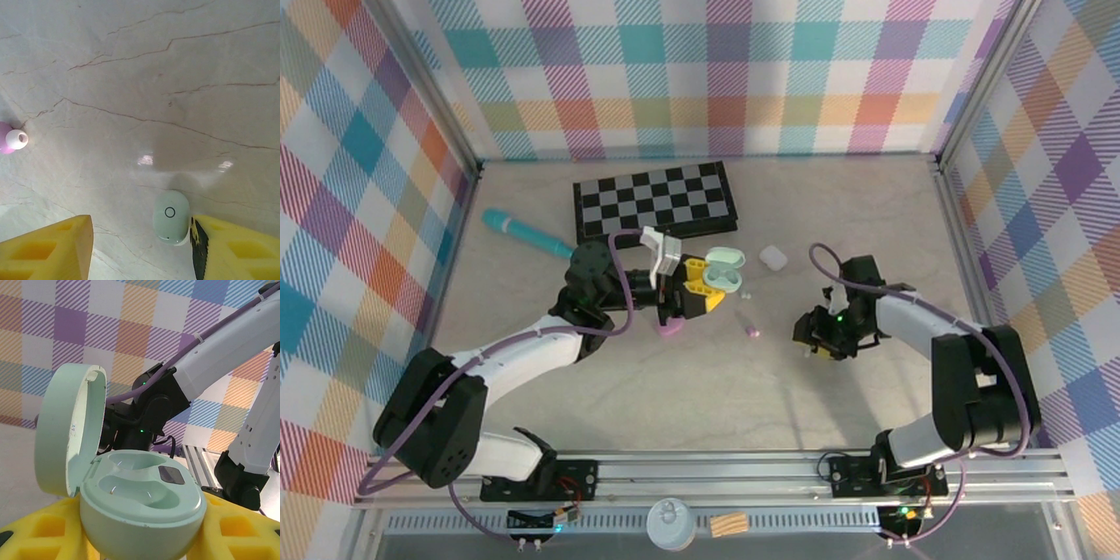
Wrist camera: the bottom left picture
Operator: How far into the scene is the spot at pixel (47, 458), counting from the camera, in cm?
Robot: 6.6 cm
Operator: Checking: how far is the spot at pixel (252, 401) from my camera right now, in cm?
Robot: 70.8 cm
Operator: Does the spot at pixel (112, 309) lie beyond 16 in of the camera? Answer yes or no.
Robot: yes
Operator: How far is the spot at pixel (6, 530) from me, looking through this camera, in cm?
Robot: 6.2 cm
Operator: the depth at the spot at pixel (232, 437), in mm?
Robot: 757 mm
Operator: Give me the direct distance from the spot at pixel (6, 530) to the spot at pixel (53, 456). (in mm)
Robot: 23 mm
